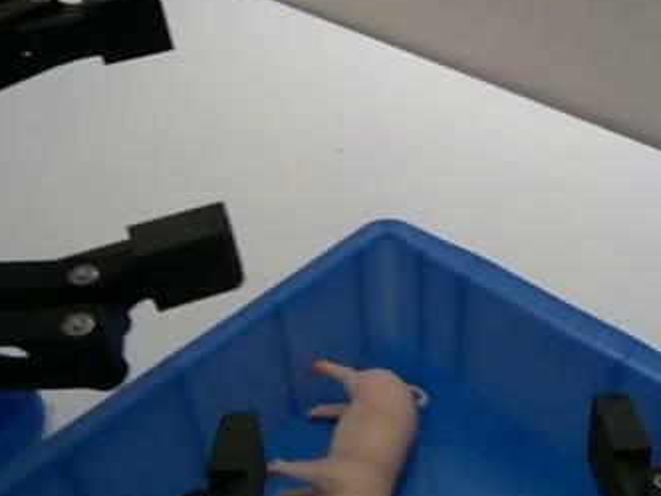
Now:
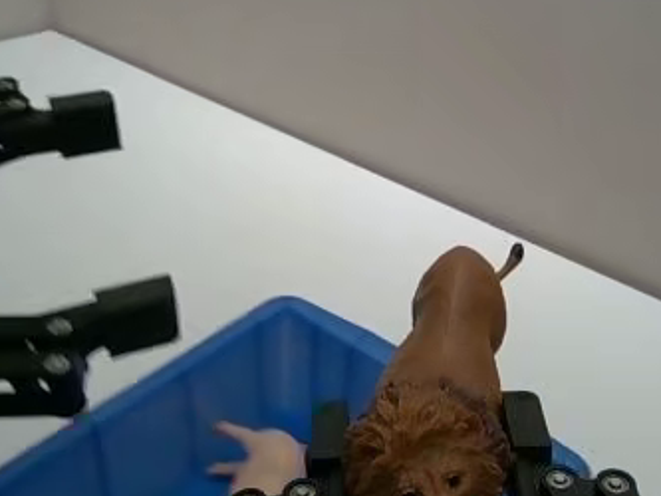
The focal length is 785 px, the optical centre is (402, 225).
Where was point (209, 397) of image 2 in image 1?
[305, 334]
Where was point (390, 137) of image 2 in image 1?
[498, 39]
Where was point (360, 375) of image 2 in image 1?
[474, 307]
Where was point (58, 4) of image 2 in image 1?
out of view
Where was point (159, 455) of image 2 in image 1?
[254, 398]
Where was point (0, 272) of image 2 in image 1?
[94, 204]
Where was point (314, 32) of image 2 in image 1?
out of view
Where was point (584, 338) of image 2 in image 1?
out of view
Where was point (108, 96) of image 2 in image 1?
out of view
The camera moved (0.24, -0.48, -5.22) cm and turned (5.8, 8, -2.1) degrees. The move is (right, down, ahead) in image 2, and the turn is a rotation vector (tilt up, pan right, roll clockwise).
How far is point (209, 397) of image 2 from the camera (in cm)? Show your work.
Match in image 1: (305, 334)
Lens distortion: small
With the camera's turn undone = (305, 334) rotated by (-5.8, -8, 2.1) degrees = (182, 415)
Parallax in x = 182 - 209 = -27 px
Pixels from centre = 182 - 402 = -220 px
Depth = (focal length * move right - pixels from centre * move ahead) / parallax = (785 * 0.24 - (-220) * (-5.22)) / (-27) = (188.4 - 1148.4) / (-27) = -960 / (-27) = 35.6 cm
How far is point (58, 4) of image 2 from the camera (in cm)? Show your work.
Match in image 1: out of view, so can't triangulate
Estimated depth ≈ 86.3 cm
